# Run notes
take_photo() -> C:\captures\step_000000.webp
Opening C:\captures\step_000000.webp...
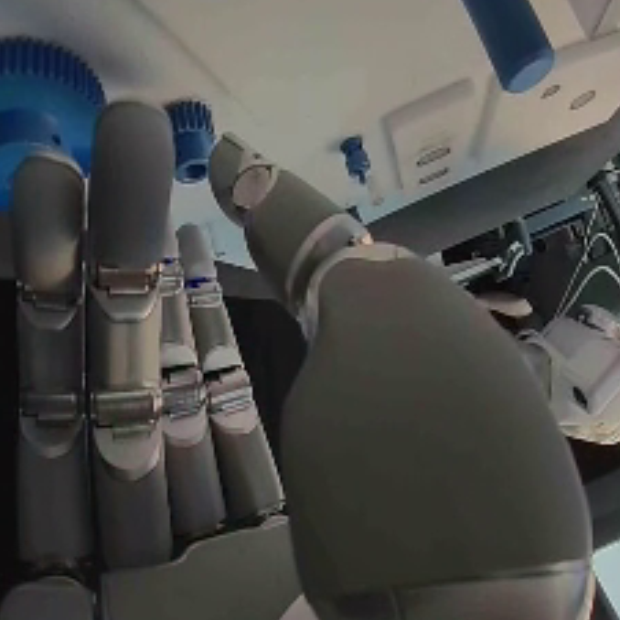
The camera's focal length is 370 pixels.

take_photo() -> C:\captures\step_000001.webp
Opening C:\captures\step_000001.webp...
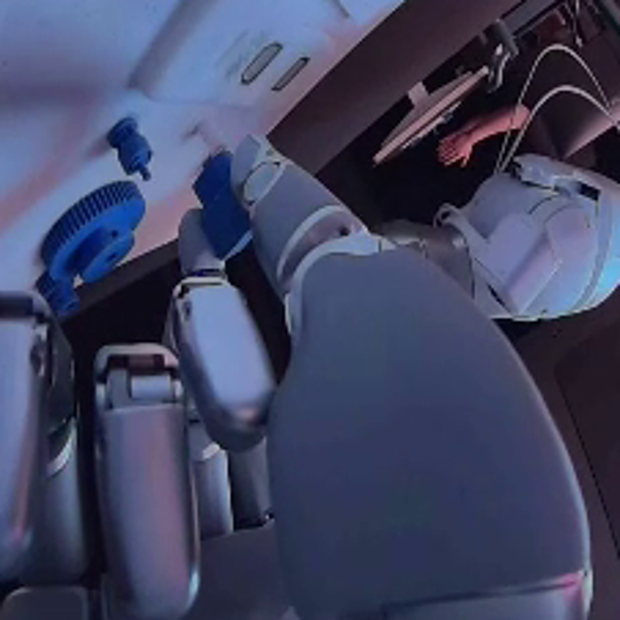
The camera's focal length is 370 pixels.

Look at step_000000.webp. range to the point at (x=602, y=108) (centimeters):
24
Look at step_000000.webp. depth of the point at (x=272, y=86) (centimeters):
13
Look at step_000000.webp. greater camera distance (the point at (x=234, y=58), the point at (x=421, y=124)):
point at (x=421, y=124)
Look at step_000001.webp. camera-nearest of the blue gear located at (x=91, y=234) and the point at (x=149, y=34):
point at (x=149, y=34)
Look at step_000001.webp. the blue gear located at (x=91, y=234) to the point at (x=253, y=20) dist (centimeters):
11
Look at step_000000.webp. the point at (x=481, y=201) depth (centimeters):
43
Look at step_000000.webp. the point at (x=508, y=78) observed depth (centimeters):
8
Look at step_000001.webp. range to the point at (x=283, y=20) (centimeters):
14
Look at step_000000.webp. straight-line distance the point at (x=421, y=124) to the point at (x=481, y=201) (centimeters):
29
